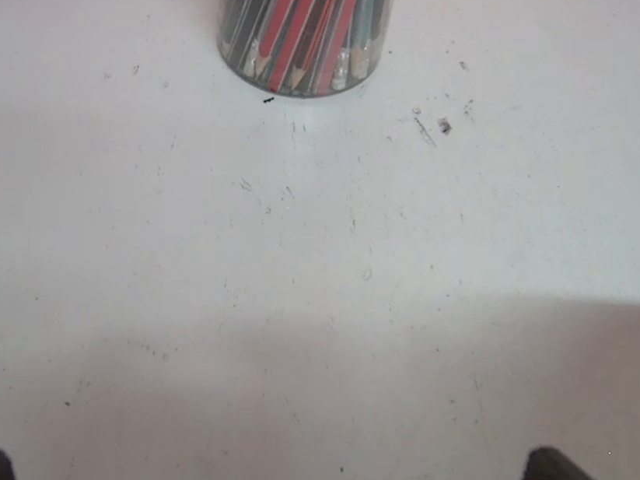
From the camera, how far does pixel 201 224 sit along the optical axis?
0.639 feet

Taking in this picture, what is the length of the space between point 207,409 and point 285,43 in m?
0.14

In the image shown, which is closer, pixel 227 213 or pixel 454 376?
pixel 454 376

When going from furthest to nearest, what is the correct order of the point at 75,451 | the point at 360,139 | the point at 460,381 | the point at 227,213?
the point at 360,139
the point at 227,213
the point at 460,381
the point at 75,451

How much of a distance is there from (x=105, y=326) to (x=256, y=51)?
5.00 inches

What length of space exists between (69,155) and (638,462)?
0.721 ft

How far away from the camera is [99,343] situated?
0.17 m

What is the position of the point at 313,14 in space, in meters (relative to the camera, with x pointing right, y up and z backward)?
(-0.004, 0.087, -0.207)

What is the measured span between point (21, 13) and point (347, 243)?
0.665ft

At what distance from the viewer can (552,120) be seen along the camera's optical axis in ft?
0.81

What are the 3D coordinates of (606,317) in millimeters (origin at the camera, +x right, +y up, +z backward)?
(99, -24, -197)

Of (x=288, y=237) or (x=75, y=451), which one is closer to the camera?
(x=75, y=451)

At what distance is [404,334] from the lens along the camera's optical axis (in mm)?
183

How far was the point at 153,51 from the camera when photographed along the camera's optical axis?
0.791 ft

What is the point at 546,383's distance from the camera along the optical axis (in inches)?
7.14

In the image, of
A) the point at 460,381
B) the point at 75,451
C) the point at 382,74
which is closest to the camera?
the point at 75,451

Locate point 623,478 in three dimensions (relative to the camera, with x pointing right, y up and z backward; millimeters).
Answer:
(87, -64, -169)

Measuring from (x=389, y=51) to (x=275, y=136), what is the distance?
8.2 centimetres

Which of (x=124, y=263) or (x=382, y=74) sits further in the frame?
(x=382, y=74)

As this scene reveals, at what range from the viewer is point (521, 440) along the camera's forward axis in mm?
171

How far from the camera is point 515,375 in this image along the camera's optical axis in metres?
0.18

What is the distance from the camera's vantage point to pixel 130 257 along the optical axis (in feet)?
0.60

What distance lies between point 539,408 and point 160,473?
0.12 m
